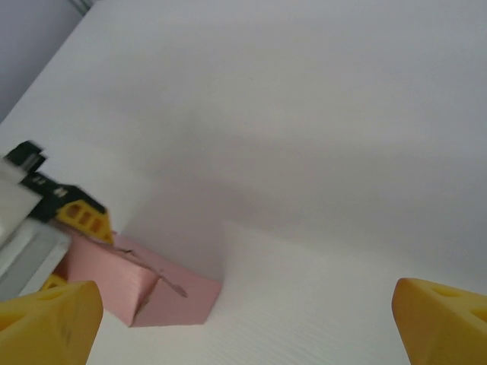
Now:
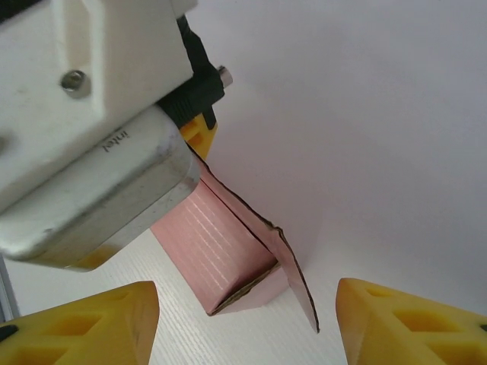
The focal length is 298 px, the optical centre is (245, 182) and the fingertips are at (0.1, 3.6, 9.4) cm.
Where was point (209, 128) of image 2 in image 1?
[102, 213]
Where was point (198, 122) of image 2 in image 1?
[89, 211]
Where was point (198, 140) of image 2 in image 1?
[100, 223]
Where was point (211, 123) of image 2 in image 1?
[101, 209]
